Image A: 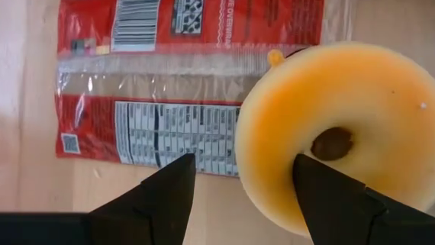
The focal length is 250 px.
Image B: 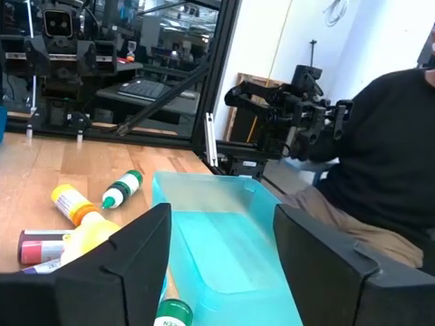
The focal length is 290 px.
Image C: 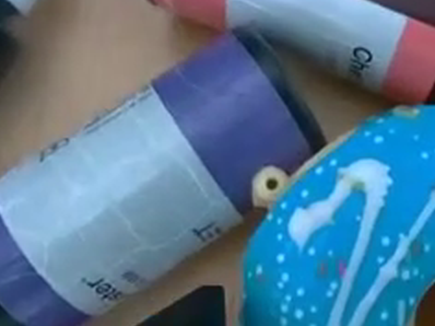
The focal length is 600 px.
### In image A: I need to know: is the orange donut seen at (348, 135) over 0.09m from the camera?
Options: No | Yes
Yes

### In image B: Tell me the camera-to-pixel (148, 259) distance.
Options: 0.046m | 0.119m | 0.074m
0.074m

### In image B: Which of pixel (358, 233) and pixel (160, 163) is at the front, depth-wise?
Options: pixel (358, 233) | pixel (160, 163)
pixel (160, 163)

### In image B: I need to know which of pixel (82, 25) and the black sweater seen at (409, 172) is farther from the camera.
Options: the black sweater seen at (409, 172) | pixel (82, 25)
the black sweater seen at (409, 172)

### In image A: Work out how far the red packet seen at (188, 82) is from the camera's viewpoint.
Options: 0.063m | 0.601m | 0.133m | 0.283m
0.133m

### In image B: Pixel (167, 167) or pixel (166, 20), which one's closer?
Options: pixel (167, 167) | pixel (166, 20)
pixel (167, 167)

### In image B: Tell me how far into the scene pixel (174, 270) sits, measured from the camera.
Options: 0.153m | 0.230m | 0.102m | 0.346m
0.346m

